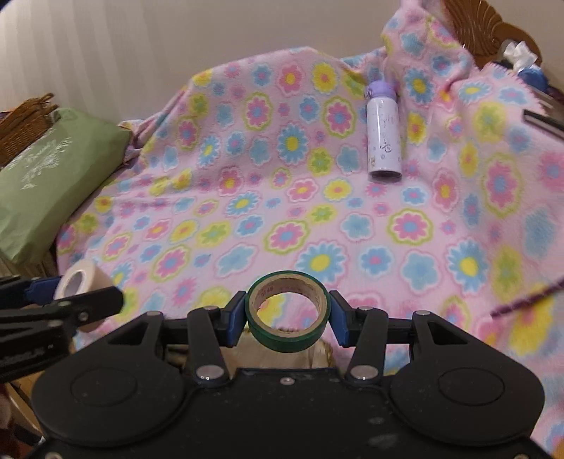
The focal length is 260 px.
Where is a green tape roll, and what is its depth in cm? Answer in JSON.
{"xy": [277, 282], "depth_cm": 13.7}
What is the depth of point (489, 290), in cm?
22.1
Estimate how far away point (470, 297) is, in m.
0.237
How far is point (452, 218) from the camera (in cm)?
32.4
